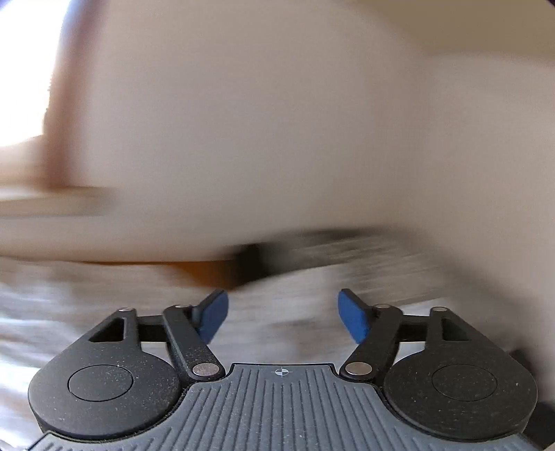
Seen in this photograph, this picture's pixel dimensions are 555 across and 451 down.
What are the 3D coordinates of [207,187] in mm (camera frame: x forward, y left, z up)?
(355, 106, 73)

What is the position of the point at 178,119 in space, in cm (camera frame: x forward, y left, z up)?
(31.0, 14.2, 16.3)

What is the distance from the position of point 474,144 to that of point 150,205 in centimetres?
55.0

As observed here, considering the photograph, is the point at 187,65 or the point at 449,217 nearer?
the point at 187,65

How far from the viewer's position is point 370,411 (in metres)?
0.04

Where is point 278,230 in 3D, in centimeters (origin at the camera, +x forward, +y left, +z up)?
(42.1, 0.7, 1.4)

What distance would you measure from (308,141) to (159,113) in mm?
230

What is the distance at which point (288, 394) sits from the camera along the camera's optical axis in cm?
5.0

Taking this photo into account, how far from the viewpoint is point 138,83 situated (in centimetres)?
26.8

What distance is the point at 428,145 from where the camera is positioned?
0.45 metres

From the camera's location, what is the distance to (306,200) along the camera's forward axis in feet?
1.38

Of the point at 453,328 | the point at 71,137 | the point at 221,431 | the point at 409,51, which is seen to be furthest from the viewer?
the point at 409,51

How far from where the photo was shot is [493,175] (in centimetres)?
33.1

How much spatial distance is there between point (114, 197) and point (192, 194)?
0.11 meters

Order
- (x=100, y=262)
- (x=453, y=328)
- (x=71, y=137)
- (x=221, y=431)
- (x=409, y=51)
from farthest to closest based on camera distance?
(x=409, y=51) > (x=100, y=262) > (x=71, y=137) > (x=453, y=328) > (x=221, y=431)

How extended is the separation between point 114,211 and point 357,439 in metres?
0.38

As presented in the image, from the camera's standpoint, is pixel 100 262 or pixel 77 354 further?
pixel 100 262

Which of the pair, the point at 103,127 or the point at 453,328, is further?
the point at 103,127

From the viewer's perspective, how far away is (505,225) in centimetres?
32.1

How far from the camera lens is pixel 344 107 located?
39.2 cm

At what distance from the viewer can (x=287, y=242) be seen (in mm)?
425

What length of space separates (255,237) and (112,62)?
1.149 ft

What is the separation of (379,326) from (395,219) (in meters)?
0.50
